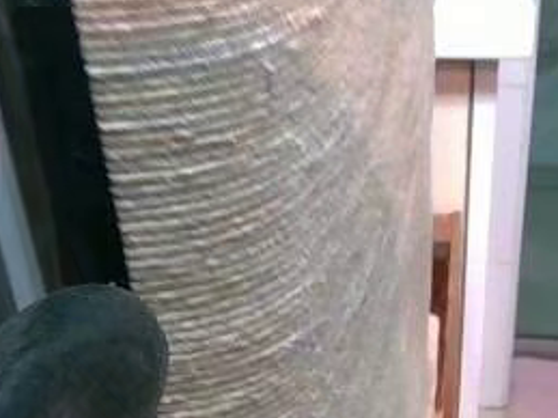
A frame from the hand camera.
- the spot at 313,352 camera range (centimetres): 12.7
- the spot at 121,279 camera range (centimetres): 12.7
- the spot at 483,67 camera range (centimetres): 60.0
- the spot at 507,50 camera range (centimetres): 57.8
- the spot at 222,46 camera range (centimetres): 10.4
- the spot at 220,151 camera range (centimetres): 10.9
